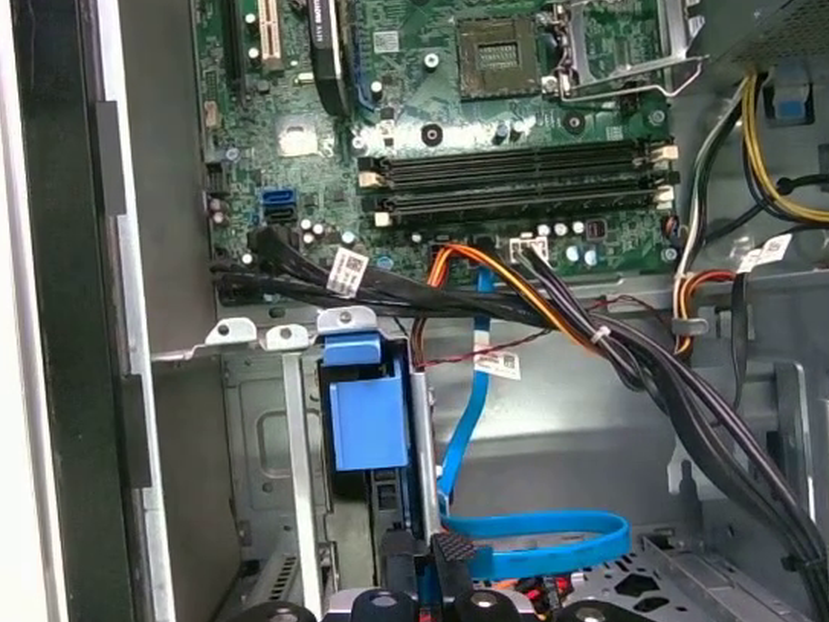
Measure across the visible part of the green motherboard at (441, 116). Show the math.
Actual span ~ 24.5 cm
Endpoints: (200, 116), (666, 116)
Apparent span = 666 - 200 = 466 px
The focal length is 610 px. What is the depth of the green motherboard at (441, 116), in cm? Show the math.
Distance from the camera = focal length * actual span / apparent span = 610 * 24.5 / 466 = 32.1 cm
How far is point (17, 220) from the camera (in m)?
0.164
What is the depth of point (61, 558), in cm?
16.4
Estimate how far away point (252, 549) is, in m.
0.331
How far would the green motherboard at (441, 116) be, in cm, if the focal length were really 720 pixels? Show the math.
Distance from the camera = focal length * actual span / apparent span = 720 * 24.5 / 466 = 37.9 cm
